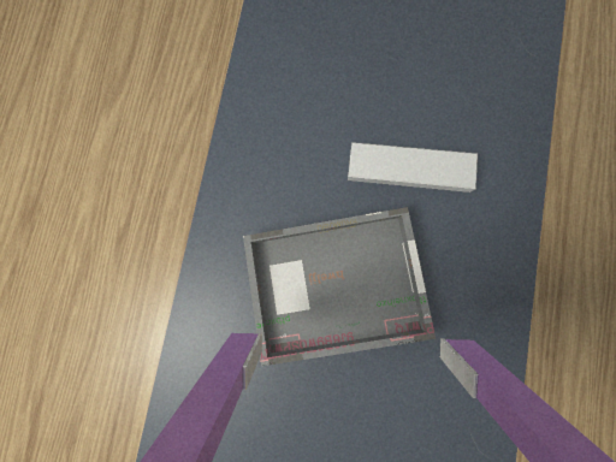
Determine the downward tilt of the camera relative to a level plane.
82°
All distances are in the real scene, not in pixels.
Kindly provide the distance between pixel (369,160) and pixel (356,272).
7.0 centimetres
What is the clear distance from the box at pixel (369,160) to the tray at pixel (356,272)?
1.7 centimetres
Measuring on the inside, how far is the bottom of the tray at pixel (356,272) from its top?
1.0 centimetres
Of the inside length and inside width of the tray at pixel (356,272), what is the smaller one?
6.8 centimetres
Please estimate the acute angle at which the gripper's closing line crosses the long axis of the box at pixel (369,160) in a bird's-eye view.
6°
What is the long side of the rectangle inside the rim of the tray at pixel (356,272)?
9.2 centimetres
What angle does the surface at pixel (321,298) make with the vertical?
90°
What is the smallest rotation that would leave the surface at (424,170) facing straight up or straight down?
0°
